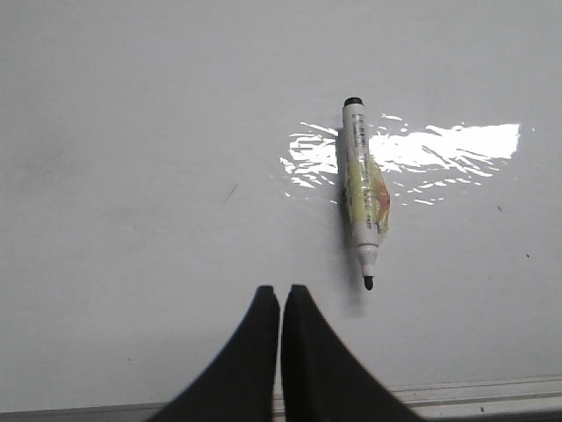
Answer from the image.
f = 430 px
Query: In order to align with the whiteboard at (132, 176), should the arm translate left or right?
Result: left
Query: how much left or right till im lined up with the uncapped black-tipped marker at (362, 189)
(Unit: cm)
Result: right by 5.3
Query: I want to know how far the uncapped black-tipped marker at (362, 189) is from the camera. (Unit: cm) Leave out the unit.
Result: 26.8
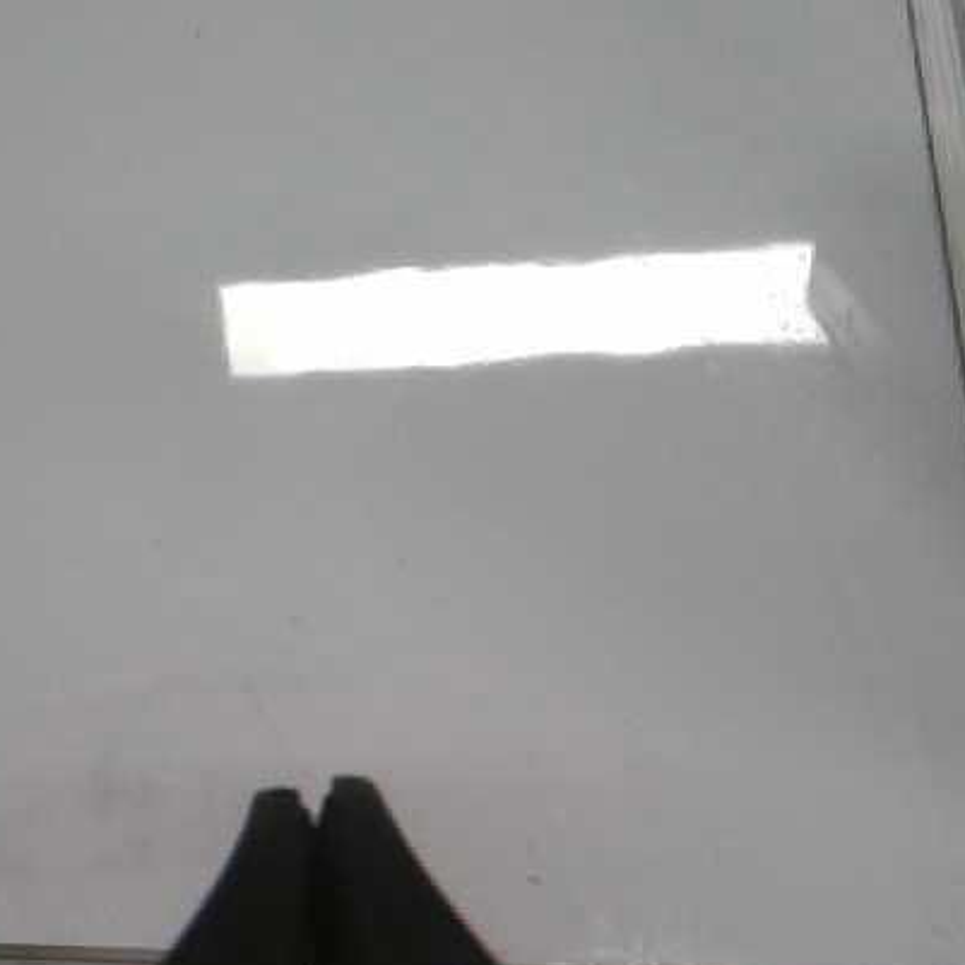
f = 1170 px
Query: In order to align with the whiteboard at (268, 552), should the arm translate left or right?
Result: left
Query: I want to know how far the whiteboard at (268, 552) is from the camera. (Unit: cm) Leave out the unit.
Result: 27.1
